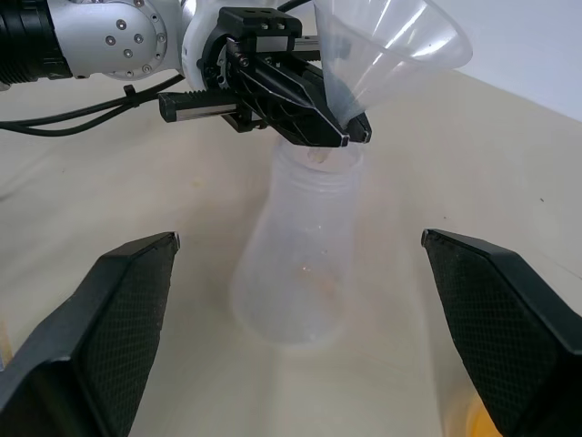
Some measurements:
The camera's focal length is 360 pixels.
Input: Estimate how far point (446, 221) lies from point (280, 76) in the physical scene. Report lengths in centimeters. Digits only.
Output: 25.1
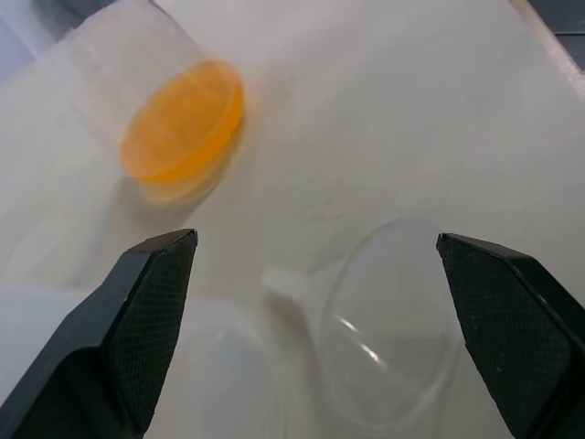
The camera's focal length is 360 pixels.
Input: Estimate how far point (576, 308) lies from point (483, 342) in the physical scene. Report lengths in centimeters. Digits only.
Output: 2.1
